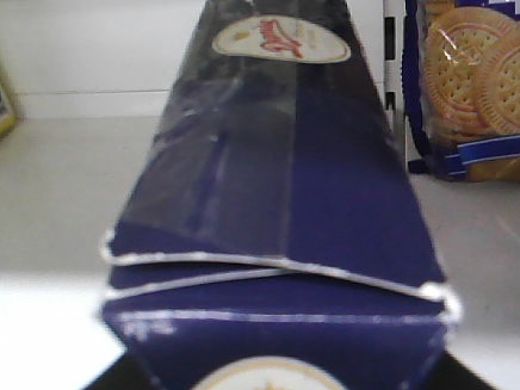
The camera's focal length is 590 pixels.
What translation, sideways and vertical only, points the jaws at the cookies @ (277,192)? The offset is 0.0 cm to the left and 4.1 cm up.
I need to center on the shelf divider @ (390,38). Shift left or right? For the shelf divider @ (390,38), it's right.
